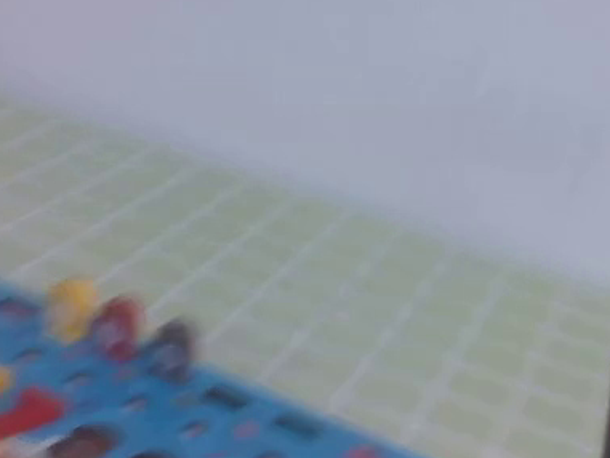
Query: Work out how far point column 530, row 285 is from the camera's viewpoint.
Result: Estimated at 714 millimetres.
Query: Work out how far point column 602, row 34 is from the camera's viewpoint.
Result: Estimated at 653 millimetres.
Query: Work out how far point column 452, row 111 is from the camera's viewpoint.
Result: Estimated at 722 millimetres.
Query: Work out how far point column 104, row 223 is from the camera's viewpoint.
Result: Estimated at 706 millimetres.
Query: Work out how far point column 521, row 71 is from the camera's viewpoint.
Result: Estimated at 687 millimetres.
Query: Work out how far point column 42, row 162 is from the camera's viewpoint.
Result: Estimated at 783 millimetres.
